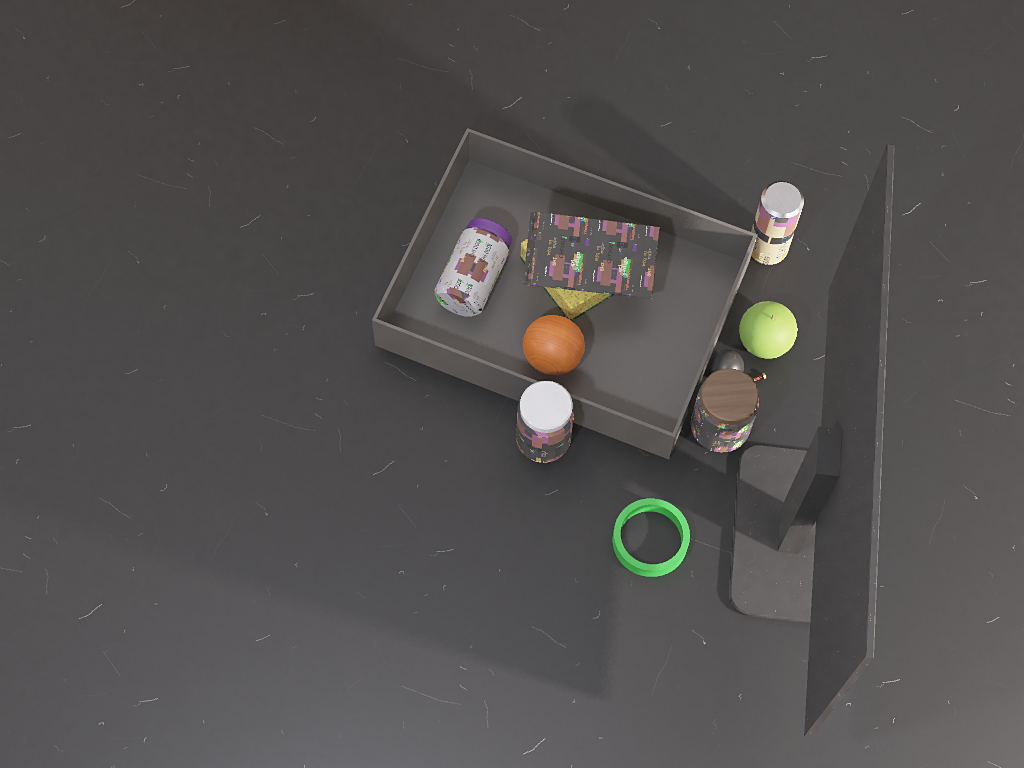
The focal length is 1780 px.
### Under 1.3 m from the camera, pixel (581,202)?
No

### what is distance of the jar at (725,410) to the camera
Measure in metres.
2.13 m

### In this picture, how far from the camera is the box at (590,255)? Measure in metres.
2.21 m

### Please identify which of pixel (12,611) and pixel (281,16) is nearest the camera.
Pixel (12,611)

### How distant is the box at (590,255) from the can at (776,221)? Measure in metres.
0.24 m

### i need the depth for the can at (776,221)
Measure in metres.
2.21 m

